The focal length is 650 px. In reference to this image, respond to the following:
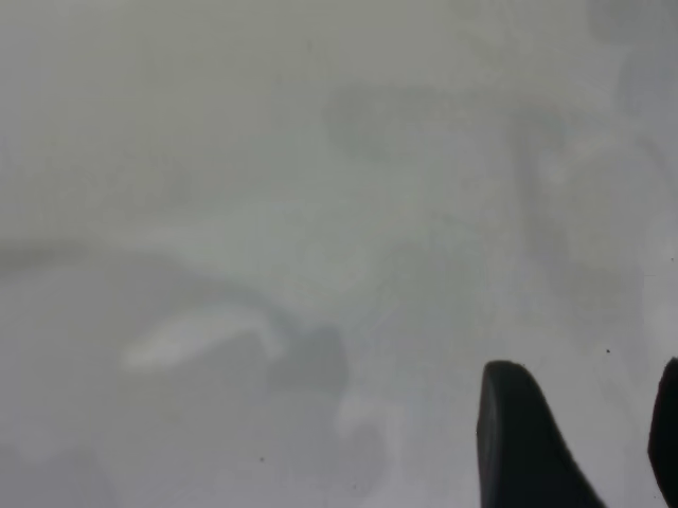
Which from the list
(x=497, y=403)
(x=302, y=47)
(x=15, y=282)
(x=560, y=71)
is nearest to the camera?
(x=497, y=403)

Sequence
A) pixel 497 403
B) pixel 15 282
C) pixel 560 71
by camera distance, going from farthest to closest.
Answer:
pixel 560 71
pixel 15 282
pixel 497 403

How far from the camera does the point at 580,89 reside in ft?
0.947

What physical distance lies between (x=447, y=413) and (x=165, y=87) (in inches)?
6.01

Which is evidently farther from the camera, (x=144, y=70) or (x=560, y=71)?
(x=560, y=71)

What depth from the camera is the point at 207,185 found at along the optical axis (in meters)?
0.213

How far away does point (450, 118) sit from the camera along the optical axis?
0.258m

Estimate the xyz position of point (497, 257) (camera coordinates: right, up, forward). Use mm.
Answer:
(61, 2, 261)

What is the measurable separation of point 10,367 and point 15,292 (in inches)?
0.83

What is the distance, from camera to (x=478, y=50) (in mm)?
267

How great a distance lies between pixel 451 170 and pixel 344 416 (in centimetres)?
10.4

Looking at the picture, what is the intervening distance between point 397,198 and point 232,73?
74 mm

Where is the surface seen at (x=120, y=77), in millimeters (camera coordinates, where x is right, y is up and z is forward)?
(-71, 58, 205)

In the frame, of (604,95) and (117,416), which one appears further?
(604,95)

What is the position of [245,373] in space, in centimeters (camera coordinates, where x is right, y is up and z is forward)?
(-3.3, -3.7, 21.3)

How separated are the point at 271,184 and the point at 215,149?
2.2 cm

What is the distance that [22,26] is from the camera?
0.639 ft

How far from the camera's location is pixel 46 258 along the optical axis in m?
0.190

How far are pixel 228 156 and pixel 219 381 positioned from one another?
74mm

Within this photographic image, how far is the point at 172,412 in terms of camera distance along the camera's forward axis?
0.203 m

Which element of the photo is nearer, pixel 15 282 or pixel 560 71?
pixel 15 282

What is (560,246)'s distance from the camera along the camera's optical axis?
27.6cm

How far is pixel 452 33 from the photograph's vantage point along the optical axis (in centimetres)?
26.2
